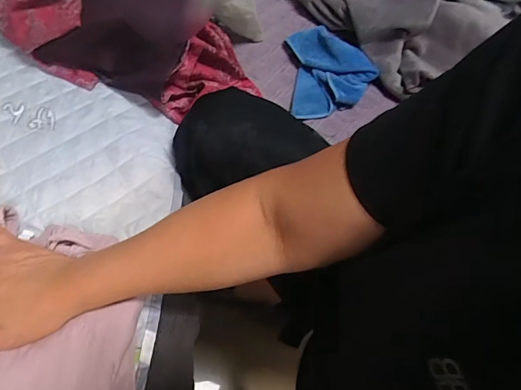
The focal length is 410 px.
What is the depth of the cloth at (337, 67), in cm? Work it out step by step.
Edges: (321, 26), (321, 119)
Real size: about 14.6 cm
Size in pixels = 119 - 26 = 93 px
Depth = focal length * real size / size in pixels = 410 * 14.6 / 93 = 64.4 cm
